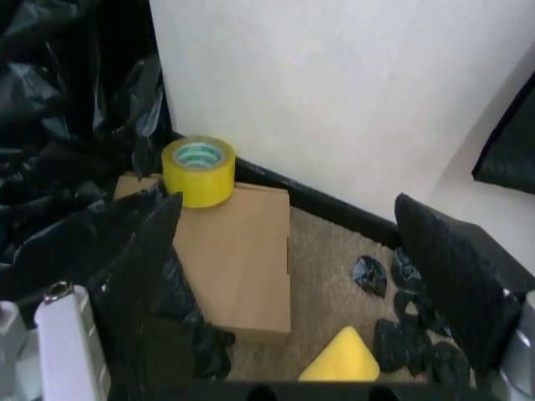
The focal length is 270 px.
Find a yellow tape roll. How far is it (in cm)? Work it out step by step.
Position in the image: (197, 163)
Edge pixels: (198, 136), (198, 207)
Span in pixels = 207 - 136 = 71 px
Actual span ≈ 11.6 cm
Distance from the camera = focal length × actual span / span in pixels = 270 × 11.6 / 71 = 44.1 cm
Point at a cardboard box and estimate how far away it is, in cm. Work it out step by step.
Position in the image: (231, 244)
Edge pixels: (182, 264), (288, 263)
Span in pixels = √((288 - 182)² + (264 - 263)²) = 106 px
Actual span ≈ 16.2 cm
Distance from the camera = focal length × actual span / span in pixels = 270 × 16.2 / 106 = 41.3 cm
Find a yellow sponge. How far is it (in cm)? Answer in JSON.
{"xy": [346, 361], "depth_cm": 40.1}
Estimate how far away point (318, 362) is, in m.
0.401
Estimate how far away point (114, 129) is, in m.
0.392
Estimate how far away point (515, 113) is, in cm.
27.8
